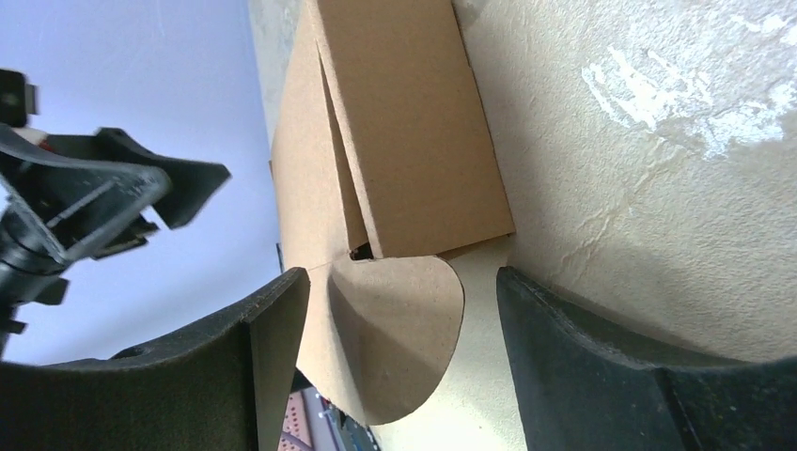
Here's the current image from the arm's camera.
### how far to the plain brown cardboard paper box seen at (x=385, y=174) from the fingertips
Approximately 1.7 inches.

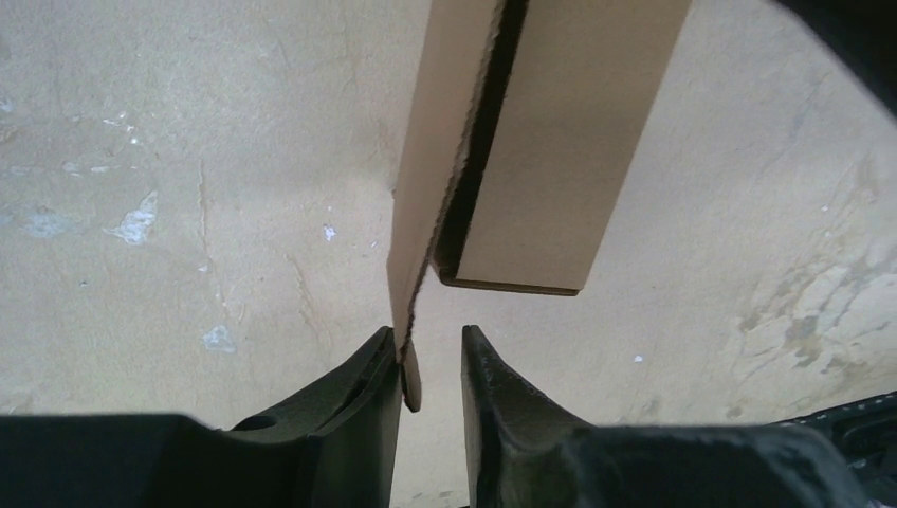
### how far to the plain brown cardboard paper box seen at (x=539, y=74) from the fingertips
Approximately 3.3 inches.

